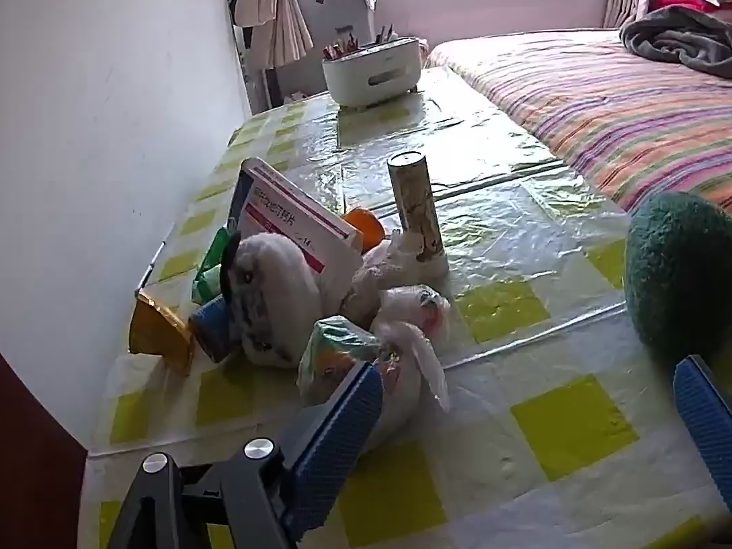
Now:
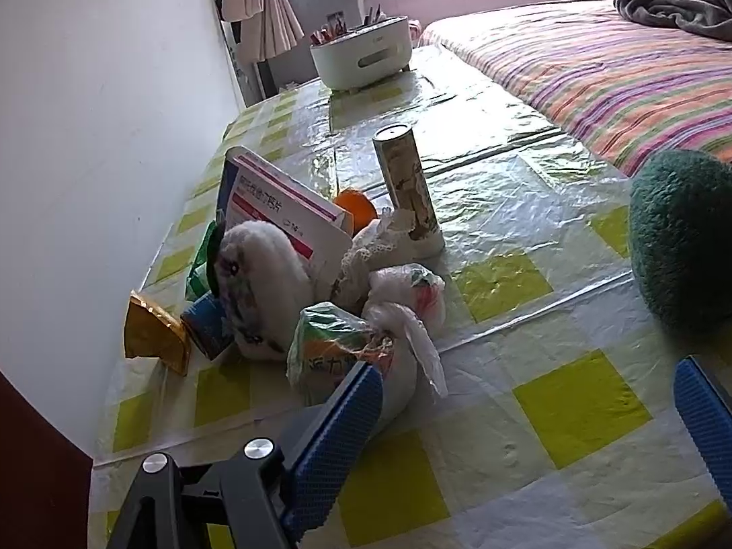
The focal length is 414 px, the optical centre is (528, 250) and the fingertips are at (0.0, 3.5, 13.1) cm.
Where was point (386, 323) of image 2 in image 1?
[394, 339]
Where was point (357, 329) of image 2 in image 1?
[368, 343]
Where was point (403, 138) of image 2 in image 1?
[417, 165]
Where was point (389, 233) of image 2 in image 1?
[399, 254]
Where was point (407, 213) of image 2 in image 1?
[416, 236]
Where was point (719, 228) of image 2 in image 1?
[708, 267]
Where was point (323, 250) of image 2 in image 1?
[334, 266]
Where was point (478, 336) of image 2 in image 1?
[479, 356]
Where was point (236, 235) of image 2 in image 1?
[252, 245]
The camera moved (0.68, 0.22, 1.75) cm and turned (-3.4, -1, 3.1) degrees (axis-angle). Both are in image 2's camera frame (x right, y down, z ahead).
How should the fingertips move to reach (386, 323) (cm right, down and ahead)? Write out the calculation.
Same point in image 1: (394, 339)
Lens distortion: small
With the camera's turn undone = (394, 339) rotated by (3.4, 1, -3.1) degrees = (408, 320)
Shift in x = 408 - 386 = 22 px
Pixels from centre = 408 - 528 = -120 px
Depth = (focal length * move right - pixels from centre * move ahead) / shift = (414 * 0.68 - (-120) * 1.75) / 22 = (281.52 - (-210)) / 22 = 491.52 / 22 = 22.3 cm
Right of the camera ~ -8.1 cm
Down from the camera ~ 4.2 cm
Offset = (right, down, depth) - fingertips = (-8.1, 4.2, 22.3) - (0.0, 3.5, 13.1) = (-8.1, 0.7, 9.2) cm
Would the fingertips close on that exact spot? no
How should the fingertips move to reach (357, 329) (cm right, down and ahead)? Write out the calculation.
Same point in image 1: (368, 343)
Lens distortion: small
With the camera's turn undone = (368, 343) rotated by (3.4, 1, -3.1) degrees = (383, 325)
Shift in x = 383 - 357 = 26 px
Pixels from centre = 383 - 528 = -145 px
Depth = (focal length * move right - pixels from centre * move ahead) / shift = (414 * 0.68 - (-145) * 1.75) / 26 = (281.52 - (-253.75)) / 26 = 535.27 / 26 = 20.6 cm
Right of the camera ~ -9.1 cm
Down from the camera ~ 4.3 cm
Offset = (right, down, depth) - fingertips = (-9.1, 4.3, 20.6) - (0.0, 3.5, 13.1) = (-9.1, 0.8, 7.5) cm
Would the fingertips close on that exact spot? no
